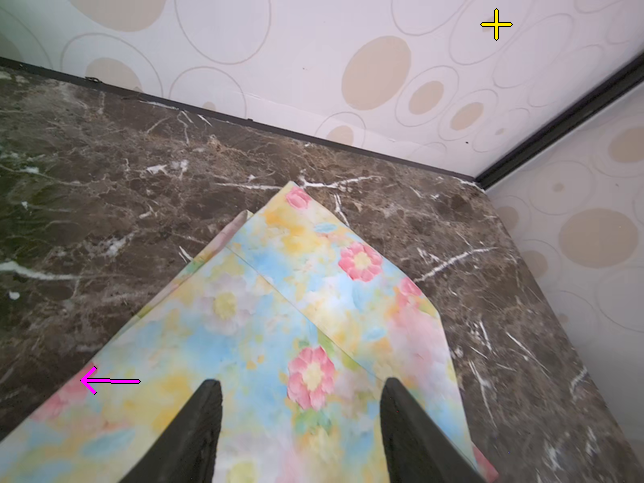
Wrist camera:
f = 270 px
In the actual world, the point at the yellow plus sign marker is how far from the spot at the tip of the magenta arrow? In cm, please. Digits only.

58.9

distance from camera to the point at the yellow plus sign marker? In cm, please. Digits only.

39.5

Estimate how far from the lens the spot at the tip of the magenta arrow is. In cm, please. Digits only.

17.0

